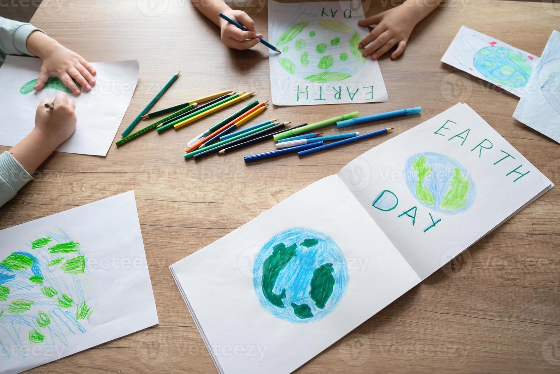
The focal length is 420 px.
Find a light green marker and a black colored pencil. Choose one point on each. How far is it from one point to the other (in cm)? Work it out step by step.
Light green marker: pixel (313, 126), depth ≈ 69.6 cm
Black colored pencil: pixel (255, 140), depth ≈ 68.3 cm
Offset in the image plane ≈ 10.0 cm
Depth offset = 69.6 − 68.3 = 1.3 cm
Total distance = √(offset in the image plane² + depth offset²) = √(10.0² + 1.3²) = 10.1 cm
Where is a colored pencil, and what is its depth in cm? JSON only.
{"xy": [344, 142], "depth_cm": 68.2}
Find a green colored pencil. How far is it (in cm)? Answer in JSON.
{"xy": [228, 140], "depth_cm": 68.2}
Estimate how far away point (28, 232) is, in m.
0.607
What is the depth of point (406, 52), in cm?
79.7
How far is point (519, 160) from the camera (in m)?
0.667
